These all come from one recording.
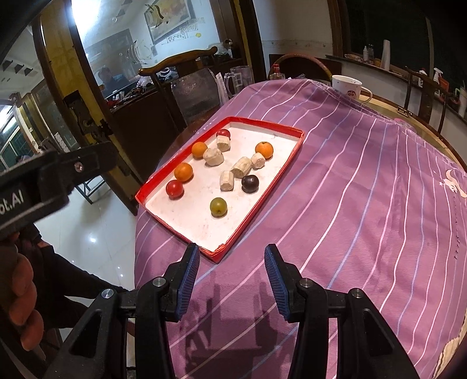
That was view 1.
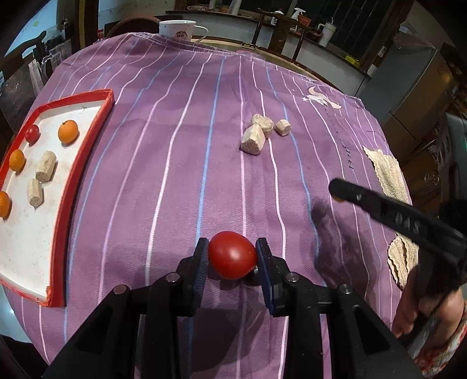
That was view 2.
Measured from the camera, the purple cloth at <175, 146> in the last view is 8 inches away.
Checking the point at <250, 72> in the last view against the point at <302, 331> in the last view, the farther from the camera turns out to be the point at <250, 72> in the last view.
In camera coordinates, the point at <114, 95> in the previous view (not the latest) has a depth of 36 inches.
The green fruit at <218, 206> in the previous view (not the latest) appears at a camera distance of 10 inches.
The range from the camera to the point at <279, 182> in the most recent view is 8 inches.
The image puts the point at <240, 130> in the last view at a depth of 9 inches.
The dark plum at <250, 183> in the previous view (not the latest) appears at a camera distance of 11 inches.
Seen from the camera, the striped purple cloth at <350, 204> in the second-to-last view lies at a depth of 9 inches.
